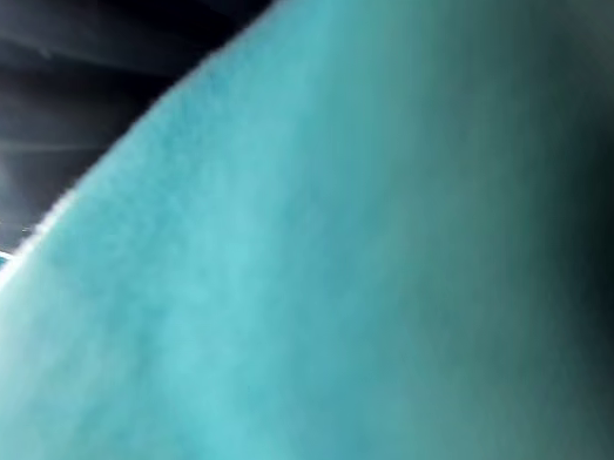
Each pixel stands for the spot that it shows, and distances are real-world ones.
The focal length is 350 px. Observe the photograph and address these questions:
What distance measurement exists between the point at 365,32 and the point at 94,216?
4.5 cm

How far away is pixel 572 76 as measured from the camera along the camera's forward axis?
6.5 cm

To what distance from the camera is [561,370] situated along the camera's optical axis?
8.8 cm

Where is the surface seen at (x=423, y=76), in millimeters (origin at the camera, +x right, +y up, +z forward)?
(12, 15, 35)

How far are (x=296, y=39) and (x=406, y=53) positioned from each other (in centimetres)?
2.3

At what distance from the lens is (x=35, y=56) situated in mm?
76

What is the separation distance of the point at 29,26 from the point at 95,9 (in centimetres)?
1.4

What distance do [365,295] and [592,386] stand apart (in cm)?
6.0

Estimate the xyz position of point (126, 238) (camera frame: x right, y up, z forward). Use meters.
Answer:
(-0.030, -0.001, 0.059)

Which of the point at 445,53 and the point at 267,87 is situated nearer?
the point at 445,53

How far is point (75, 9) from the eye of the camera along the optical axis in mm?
73

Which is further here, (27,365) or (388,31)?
(27,365)

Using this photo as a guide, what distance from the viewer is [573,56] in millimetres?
63

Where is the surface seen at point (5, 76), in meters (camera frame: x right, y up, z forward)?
(-0.063, 0.032, 0.076)

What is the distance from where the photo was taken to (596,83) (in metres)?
0.073

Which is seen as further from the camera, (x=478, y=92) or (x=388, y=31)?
(x=478, y=92)

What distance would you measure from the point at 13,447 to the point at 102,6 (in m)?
0.087

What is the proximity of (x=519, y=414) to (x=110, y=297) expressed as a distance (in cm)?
9.3

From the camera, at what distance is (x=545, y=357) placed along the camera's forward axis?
0.090m

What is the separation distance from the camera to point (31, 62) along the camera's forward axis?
76 mm

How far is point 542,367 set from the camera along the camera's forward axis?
8.8cm
